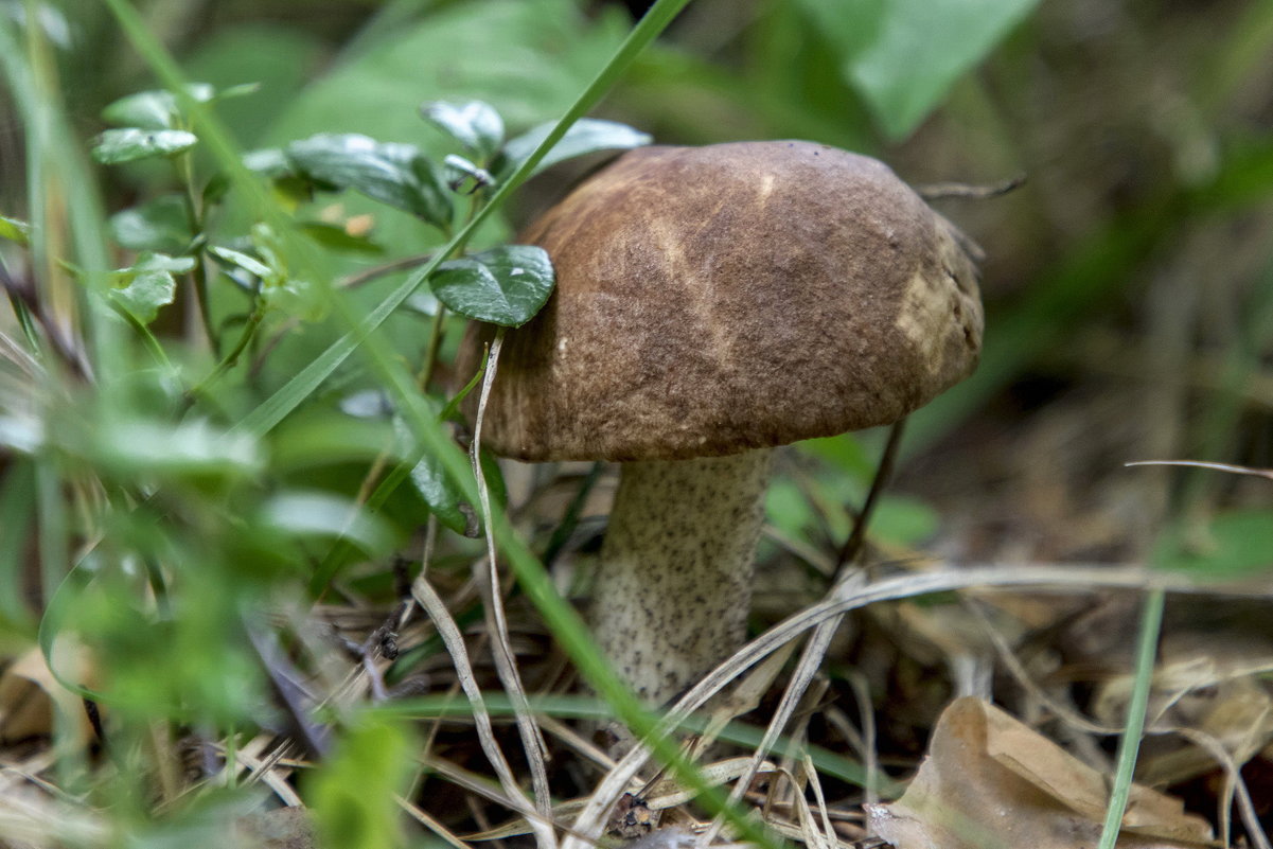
How wide do my fingers need to spread to hold the mushroom at (721,363)? [millimetres]
Answer: 71 mm
Figure out the length of the serrated green leaf at (375,172). [millimetres]
Answer: 24 mm
Could you tell me the width of the mushroom stem at (677,568)? [millimetres]
Answer: 23 mm
Please tell me whether the mushroom at (721,363) or the mushroom stem at (677,568) is farther from the camera.
Answer: the mushroom stem
